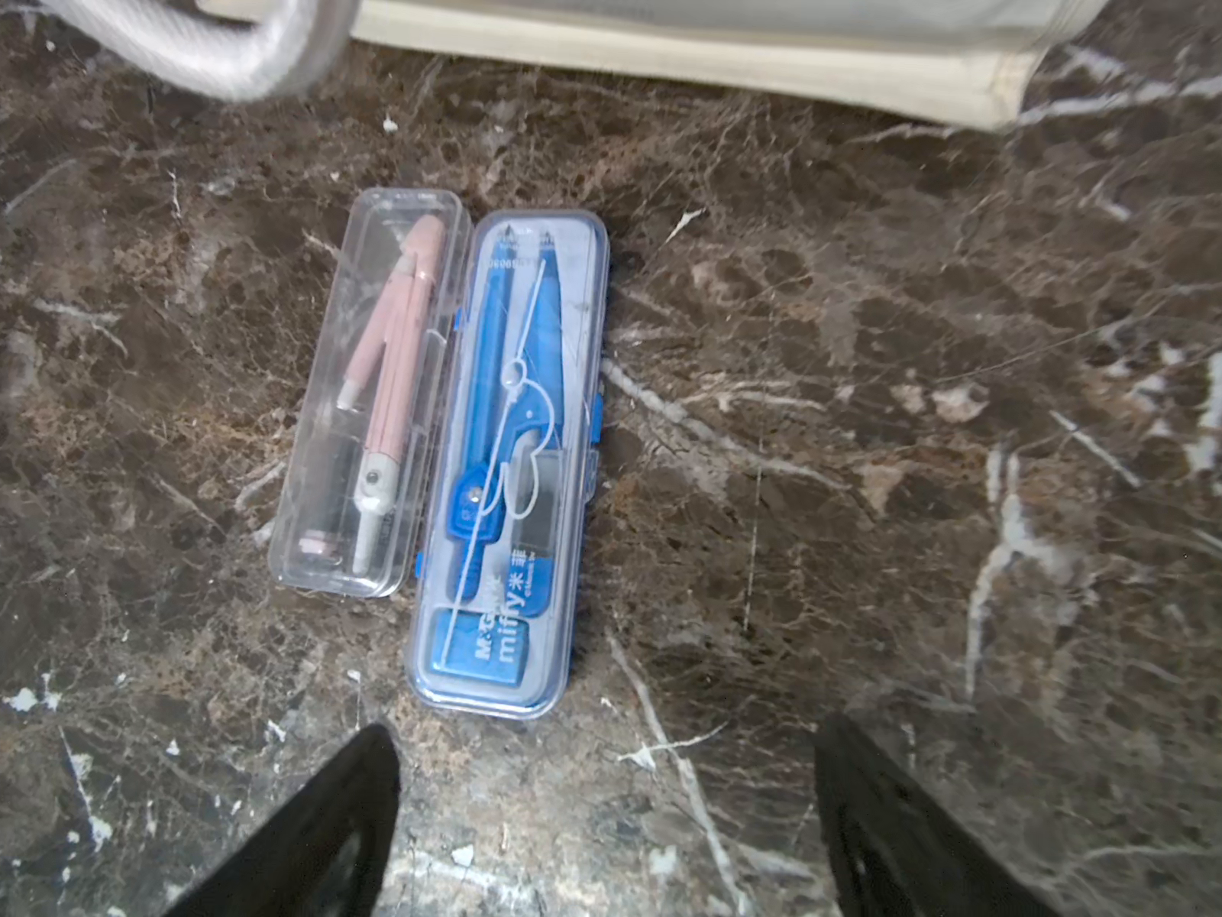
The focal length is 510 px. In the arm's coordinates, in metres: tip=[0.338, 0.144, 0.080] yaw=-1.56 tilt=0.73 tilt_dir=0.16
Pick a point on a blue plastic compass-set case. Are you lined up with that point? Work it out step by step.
Blue plastic compass-set case: pixel (506, 468)
Where the gripper would land if lowered straight down: (635, 688)
Offset right in the picture ≈ -0.038 m
Offset up in the picture ≈ 0.063 m
Picture right, in the arm's axes = (cos(yaw), sin(yaw)) = (cos(-1.56), sin(-1.56)) = (0.011, -1.000)
Picture up, in the arm's axes = (-sin(yaw), cos(yaw)) = (1.000, 0.011)
Move = offset right × picture right + offset up × picture up = -0.038 × (0.011, -1.000) + 0.063 × (1.000, 0.011) = (0.063, 0.039) m
Goal = tip + move = (0.338, 0.144) + (0.063, 0.039) = (0.401, 0.183) m
Distance to move = √(0.063² + 0.039²) = 0.074 m
Lined up (within 0.02 m)? 0.074 ≥ 0.02, so no
